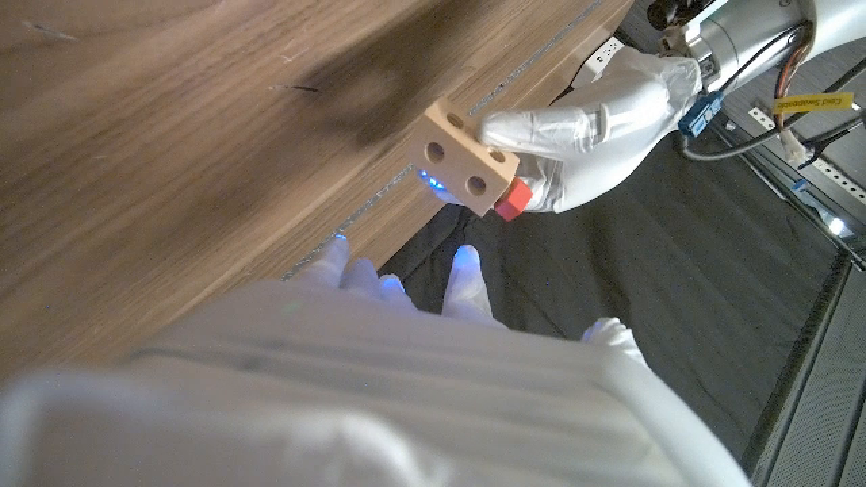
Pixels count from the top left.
- What would you say the width of the wooden block at 474,168 is? Roughly is fine. Use a full sentence.
- Edge to edge, the wooden block at 474,168 spans 3 cm.
- Need the wooden block at 474,168's length. Roughly is fine. Use a full sentence.
- The overall length of the wooden block at 474,168 works out to 6 cm.
- What's the range from the camera to the red cap? Roughly is fine. Use a full sentence.
- The red cap lies at roughly 18 cm from the camera.
